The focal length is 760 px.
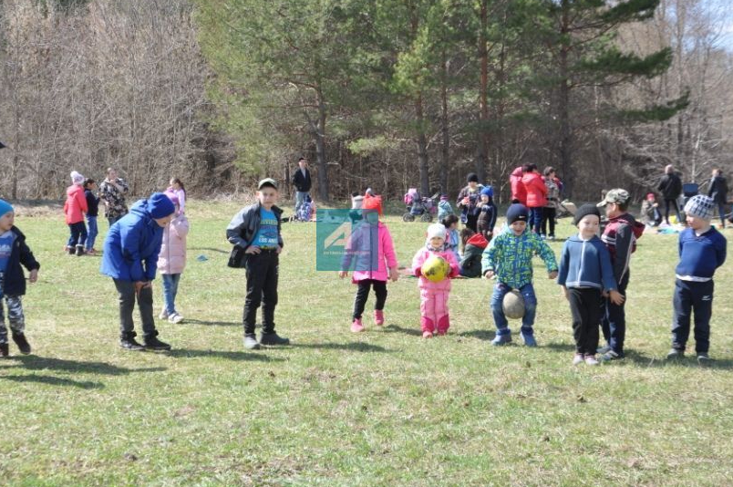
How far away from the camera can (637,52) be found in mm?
38030

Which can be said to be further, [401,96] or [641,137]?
[641,137]

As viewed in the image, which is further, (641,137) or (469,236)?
(641,137)

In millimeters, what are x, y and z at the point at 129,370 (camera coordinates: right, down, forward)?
(-2345, 1256, 7414)

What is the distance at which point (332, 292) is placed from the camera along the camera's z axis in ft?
42.0

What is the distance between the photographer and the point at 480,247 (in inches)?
566

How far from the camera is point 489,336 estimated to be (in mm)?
9422

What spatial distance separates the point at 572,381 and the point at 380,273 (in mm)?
3144

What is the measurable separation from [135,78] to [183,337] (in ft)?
96.4

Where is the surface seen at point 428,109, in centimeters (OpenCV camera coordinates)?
(271, -589, 3343)

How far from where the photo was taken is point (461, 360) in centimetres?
795

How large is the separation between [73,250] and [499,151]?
81.9 feet

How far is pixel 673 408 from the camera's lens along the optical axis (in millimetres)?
6371

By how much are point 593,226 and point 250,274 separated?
12.3 ft

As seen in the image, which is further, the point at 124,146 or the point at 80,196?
the point at 124,146

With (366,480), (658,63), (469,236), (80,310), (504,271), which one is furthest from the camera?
(658,63)

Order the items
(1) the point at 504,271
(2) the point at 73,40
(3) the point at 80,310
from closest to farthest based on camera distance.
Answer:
(1) the point at 504,271 < (3) the point at 80,310 < (2) the point at 73,40

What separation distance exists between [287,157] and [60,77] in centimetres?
1117

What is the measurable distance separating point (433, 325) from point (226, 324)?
9.15ft

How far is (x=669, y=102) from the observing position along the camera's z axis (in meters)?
31.8

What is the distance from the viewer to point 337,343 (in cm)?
887

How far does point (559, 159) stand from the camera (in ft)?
123

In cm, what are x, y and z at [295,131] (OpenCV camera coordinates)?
(-323, -510, 3447)
